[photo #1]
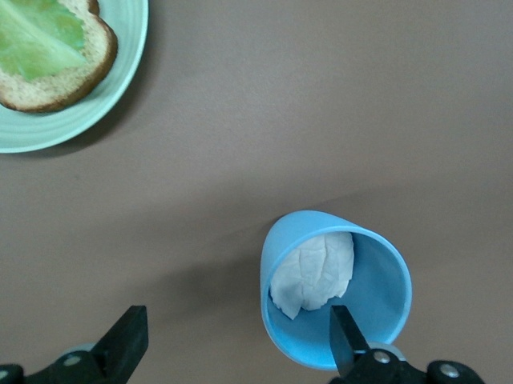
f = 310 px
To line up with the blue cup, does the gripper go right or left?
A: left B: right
B
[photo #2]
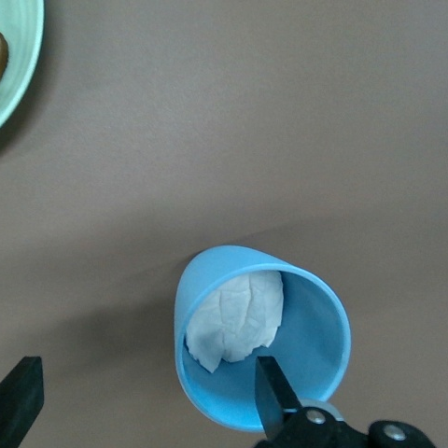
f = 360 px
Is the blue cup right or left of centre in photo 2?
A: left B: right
B
